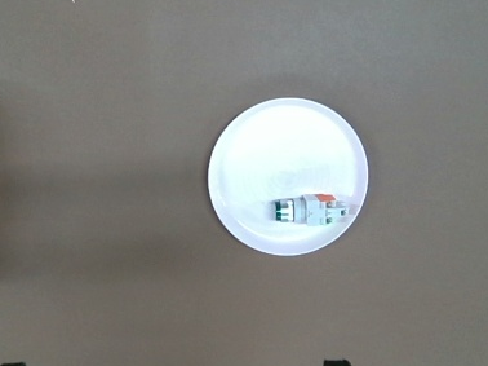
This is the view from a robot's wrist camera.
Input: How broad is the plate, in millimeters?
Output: 184 mm
